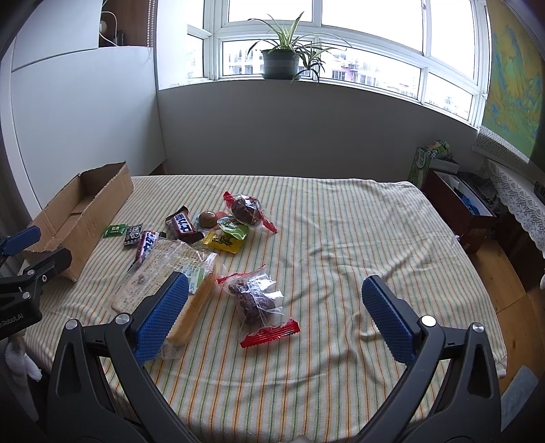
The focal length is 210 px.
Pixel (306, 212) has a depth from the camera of 32.0 cm.
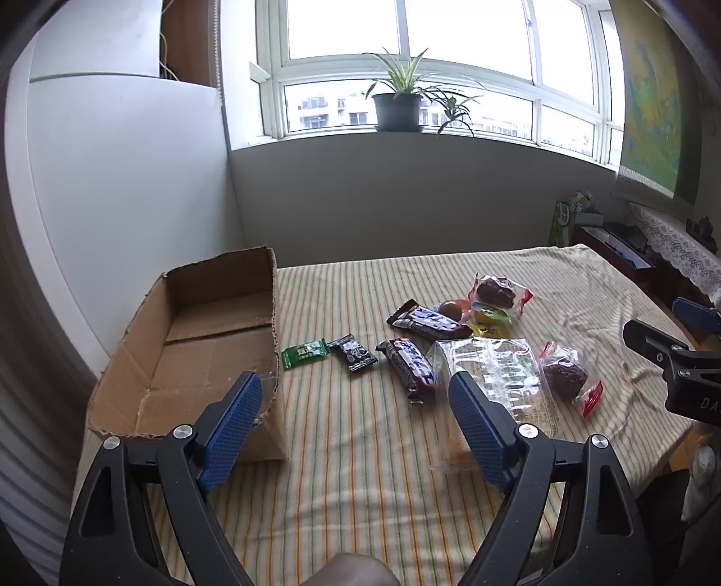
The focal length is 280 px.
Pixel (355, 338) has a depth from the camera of 28.5 cm.
